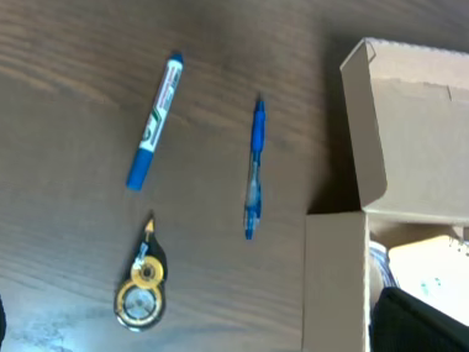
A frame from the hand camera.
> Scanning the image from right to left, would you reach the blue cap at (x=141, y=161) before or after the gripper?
After
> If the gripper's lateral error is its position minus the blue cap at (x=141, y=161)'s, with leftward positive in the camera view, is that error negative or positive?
Negative
